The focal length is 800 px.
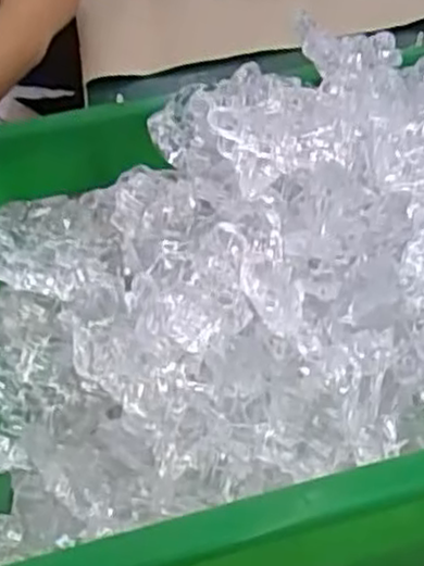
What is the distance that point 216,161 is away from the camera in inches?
15.19

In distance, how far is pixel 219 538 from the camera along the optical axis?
0.239 meters

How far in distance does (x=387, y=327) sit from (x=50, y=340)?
0.148 meters

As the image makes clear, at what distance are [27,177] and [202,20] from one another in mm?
416

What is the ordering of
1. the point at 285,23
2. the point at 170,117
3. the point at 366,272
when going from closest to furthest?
the point at 366,272
the point at 170,117
the point at 285,23

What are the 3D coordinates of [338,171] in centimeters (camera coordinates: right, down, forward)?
(5.5, -4.9, 34.4)

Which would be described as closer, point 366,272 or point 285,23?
point 366,272

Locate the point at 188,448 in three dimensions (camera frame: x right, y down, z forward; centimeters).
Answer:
(-0.8, 6.3, 30.4)

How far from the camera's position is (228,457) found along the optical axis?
0.303 m

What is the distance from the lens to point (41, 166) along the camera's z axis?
44.0cm

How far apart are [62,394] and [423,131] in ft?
0.613

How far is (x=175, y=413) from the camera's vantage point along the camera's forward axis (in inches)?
12.07

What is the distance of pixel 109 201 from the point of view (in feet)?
1.369

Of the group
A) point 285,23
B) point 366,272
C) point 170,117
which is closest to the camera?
point 366,272

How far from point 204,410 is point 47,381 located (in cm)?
8.3

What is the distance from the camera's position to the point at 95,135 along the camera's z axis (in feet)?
1.420

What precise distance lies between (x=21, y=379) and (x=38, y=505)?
55 mm

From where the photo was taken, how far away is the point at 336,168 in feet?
1.127

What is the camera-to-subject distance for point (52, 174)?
44.0 cm

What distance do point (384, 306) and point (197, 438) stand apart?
0.088 metres

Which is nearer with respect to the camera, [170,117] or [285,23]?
[170,117]

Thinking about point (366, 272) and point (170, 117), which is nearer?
point (366, 272)

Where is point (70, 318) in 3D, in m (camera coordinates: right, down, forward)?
(-0.060, 0.016, 0.351)
